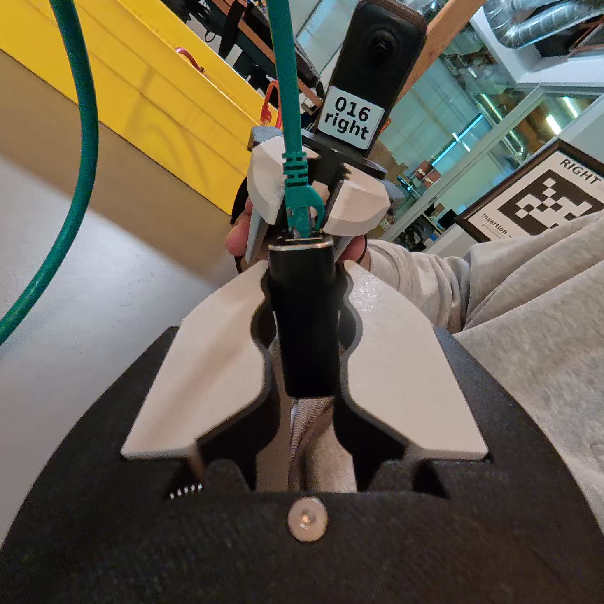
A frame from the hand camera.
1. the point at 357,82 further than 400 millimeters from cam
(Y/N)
N
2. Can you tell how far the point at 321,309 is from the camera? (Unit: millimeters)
114 millimeters
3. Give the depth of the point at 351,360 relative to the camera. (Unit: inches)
3.3 inches
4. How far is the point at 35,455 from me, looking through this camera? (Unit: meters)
0.134 meters
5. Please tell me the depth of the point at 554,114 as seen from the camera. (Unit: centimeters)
338.4 centimeters
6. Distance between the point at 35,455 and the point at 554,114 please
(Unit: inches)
188.0 inches
